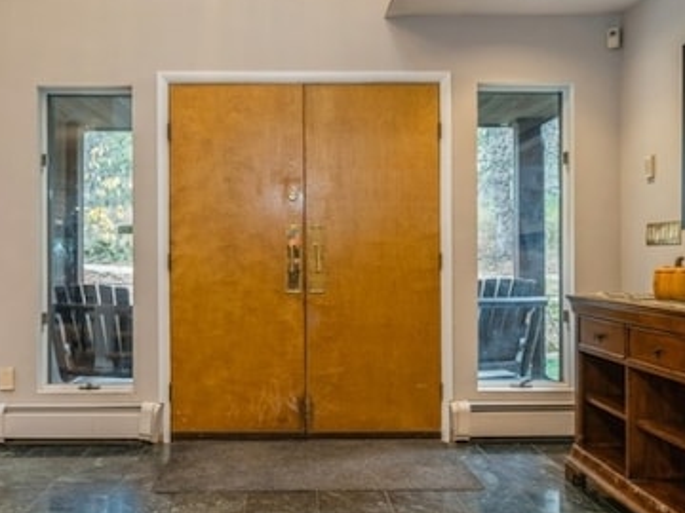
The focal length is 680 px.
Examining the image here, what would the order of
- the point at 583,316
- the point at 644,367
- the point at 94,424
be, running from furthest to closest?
the point at 94,424 → the point at 583,316 → the point at 644,367

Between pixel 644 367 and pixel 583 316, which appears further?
pixel 583 316

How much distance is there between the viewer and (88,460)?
353 cm

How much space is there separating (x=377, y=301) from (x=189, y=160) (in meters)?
1.38

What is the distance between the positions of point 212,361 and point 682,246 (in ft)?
8.42

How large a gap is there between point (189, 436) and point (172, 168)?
1.58 m

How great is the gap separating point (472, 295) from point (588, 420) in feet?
3.50

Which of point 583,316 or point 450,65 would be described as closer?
point 583,316

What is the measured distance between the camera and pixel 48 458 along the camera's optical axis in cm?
356

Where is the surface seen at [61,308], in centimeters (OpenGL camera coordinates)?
(-168, -31, -399)

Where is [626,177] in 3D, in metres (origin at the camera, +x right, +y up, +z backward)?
(1.62, 0.44, -4.06)

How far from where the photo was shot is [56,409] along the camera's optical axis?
384 centimetres

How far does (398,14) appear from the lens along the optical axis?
13.2 ft

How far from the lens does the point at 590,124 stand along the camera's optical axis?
163 inches

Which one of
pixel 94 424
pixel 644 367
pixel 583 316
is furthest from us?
pixel 94 424

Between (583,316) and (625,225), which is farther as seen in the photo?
(625,225)

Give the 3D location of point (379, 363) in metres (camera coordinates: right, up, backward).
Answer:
(0.22, -0.64, -4.04)

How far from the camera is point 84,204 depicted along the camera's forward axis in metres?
4.02

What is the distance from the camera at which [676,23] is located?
358 centimetres

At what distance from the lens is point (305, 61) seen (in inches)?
159

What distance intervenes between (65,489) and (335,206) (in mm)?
2103

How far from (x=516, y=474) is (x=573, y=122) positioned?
2.07 metres

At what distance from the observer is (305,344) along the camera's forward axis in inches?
158
